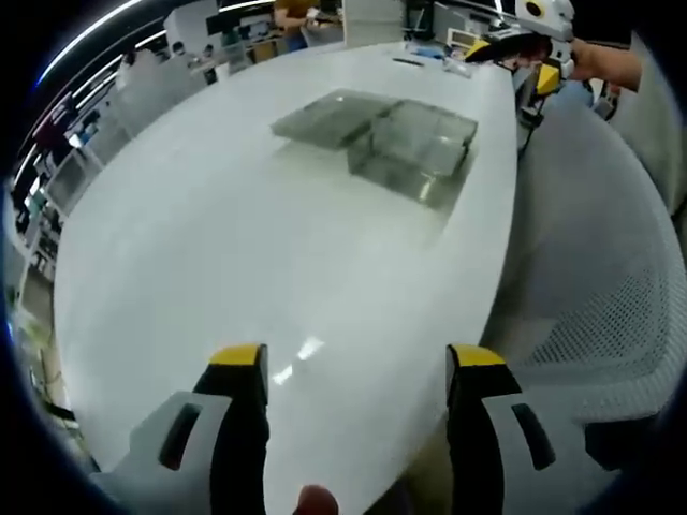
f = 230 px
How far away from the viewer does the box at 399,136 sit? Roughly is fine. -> That's 0.23 meters.
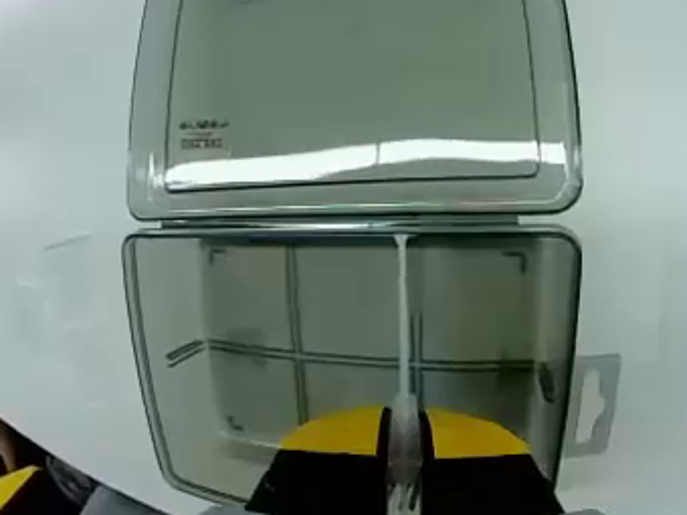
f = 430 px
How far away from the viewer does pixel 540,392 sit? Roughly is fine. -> That's 0.16 meters.
